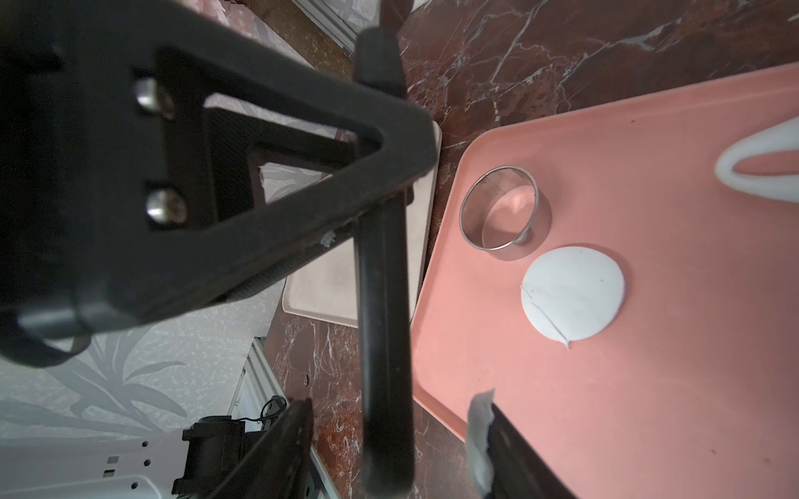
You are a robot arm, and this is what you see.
(1) Which way is the thin round white dumpling wrapper from the gripper, left or right?
Solution: Right
(2) pointing line of jaws within 3.4 centimeters of the handle near (x=381, y=253)
(yes/no)
Solution: No
(3) How far must the jaws travel forward to reach the level of the thin round white dumpling wrapper? I need it in cm.
Solution: 11.1 centimeters
(4) How much more must the gripper move forward for its fingers to be level with the handle near (x=381, y=253)? I need it in cm.
Solution: 0.5 centimeters
